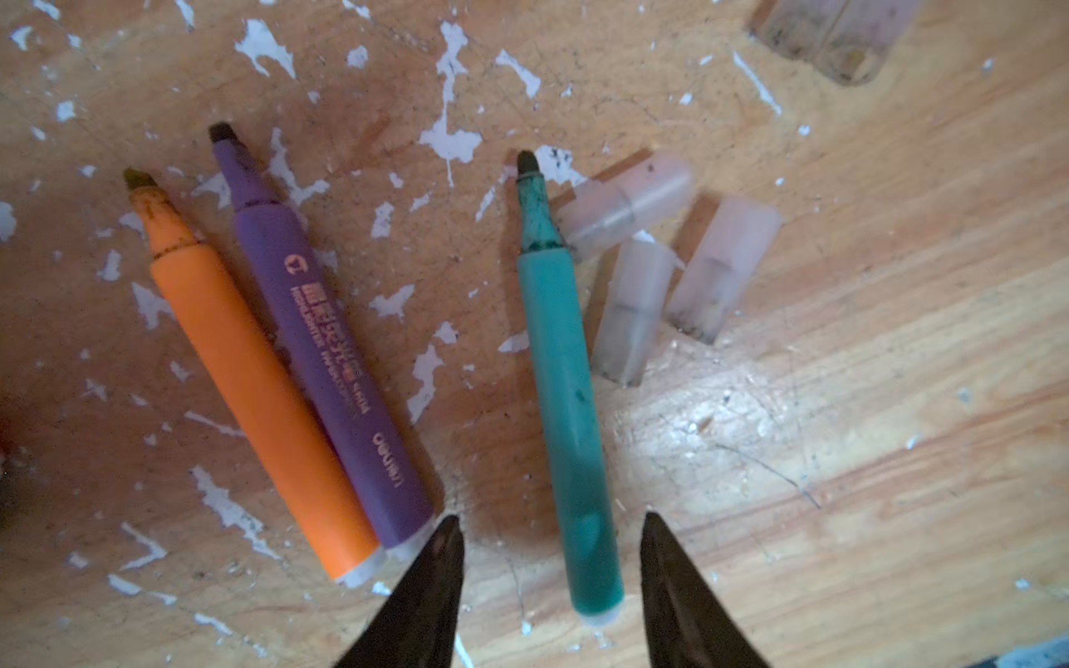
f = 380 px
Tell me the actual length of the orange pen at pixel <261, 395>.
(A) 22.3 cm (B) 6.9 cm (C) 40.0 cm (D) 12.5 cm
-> D
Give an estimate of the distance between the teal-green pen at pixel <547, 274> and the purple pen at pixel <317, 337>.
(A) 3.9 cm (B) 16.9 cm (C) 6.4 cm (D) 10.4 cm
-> C
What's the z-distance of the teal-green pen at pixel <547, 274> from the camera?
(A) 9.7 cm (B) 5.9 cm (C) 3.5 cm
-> A
